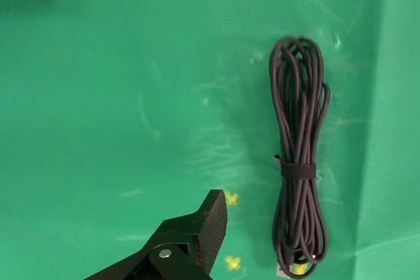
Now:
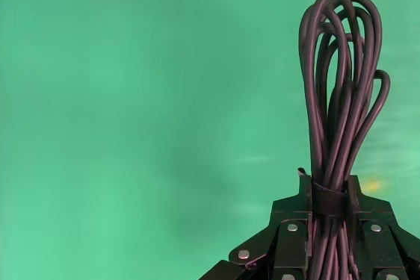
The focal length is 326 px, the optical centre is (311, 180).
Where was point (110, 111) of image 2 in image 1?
out of view
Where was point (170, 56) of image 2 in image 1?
out of view
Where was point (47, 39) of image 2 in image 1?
out of view
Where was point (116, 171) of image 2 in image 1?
out of view
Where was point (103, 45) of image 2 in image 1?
out of view
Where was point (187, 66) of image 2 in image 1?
out of view
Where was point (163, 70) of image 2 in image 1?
out of view
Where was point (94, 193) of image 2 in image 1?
out of view
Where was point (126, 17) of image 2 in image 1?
out of view
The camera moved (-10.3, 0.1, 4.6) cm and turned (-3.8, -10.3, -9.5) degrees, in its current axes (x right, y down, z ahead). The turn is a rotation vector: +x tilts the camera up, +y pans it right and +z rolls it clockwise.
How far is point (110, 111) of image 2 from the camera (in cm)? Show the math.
In image 1: out of view, so can't triangulate
Depth by eye ≈ 26.6 cm
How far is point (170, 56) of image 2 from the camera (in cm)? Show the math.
In image 1: out of view, so can't triangulate
Depth by eye ≈ 24.7 cm
